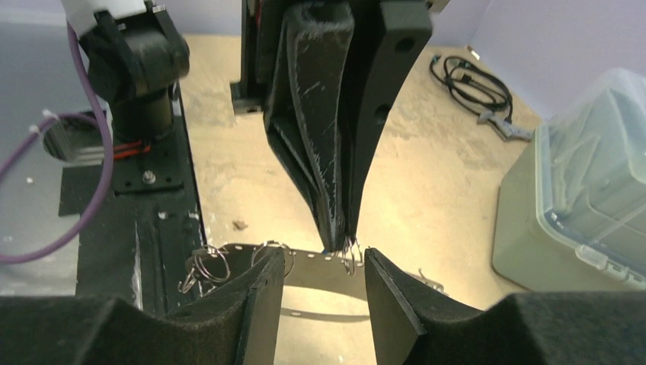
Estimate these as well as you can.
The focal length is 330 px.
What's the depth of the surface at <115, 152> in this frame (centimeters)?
The depth is 37.6 cm.
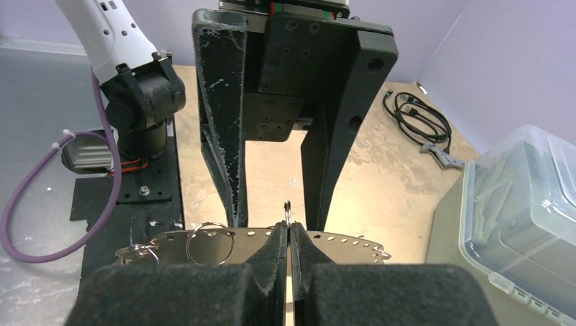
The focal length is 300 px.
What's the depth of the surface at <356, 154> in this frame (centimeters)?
The depth is 59.5 cm.
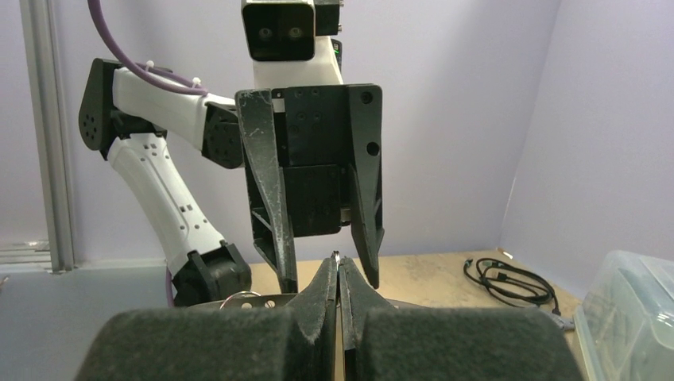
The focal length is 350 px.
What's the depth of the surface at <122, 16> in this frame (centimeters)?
The depth is 57.4 cm.
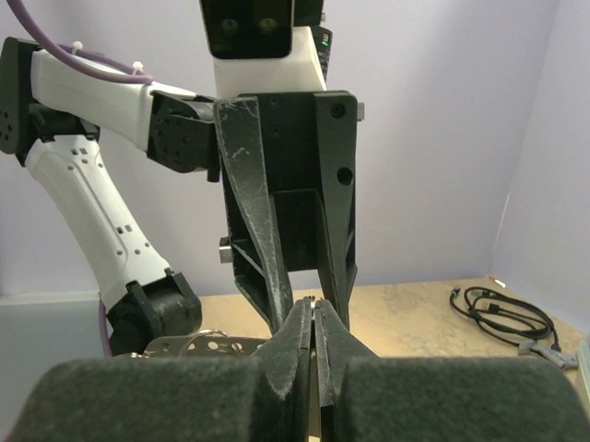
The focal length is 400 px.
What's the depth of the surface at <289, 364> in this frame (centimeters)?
The depth is 8.1 cm.
